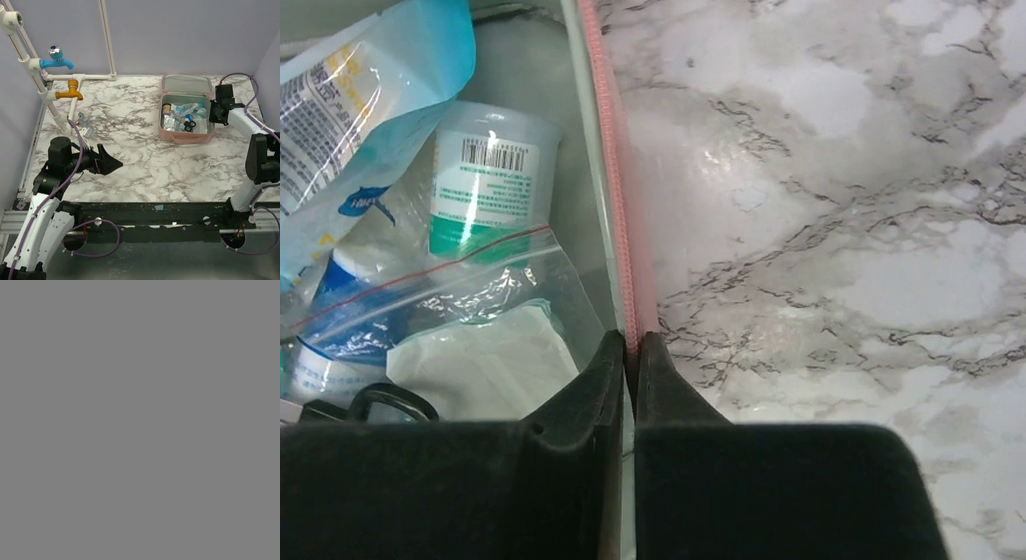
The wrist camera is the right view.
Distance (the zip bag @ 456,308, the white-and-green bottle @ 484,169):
52 mm
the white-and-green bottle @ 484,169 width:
42 mm
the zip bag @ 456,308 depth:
169 mm
